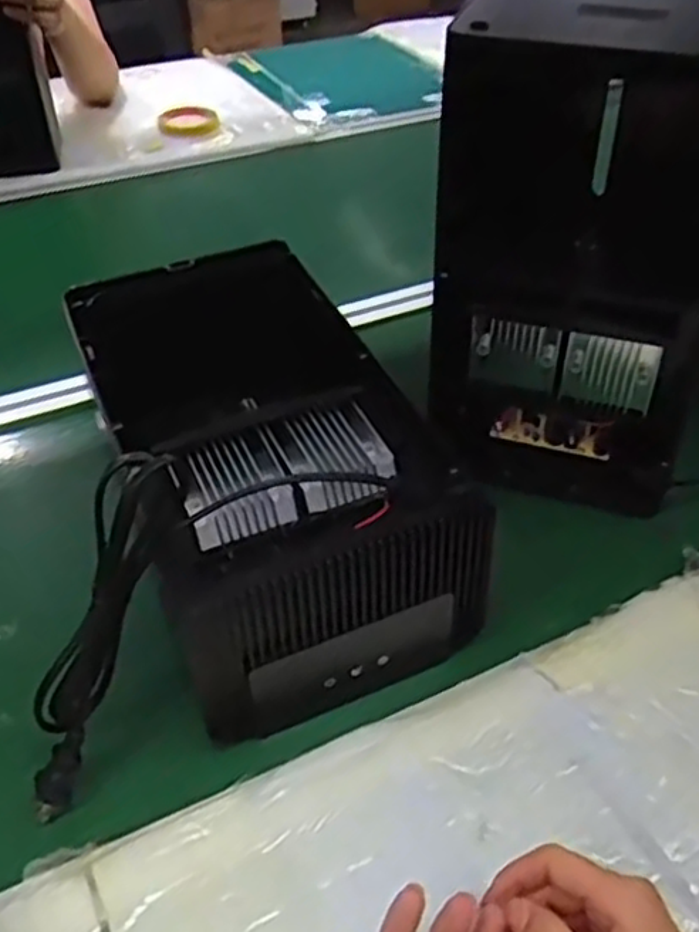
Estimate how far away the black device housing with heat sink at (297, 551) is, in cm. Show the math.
Edges: (228, 251), (373, 691)
Real size ≈ 33.4 cm
Size in pixels = √((373 − 228)² + (691 − 251)²) = 463 px
Focal length ≈ 870 px
Depth = focal length × real size / size in pixels = 870 × 33.4 / 463 = 62.8 cm
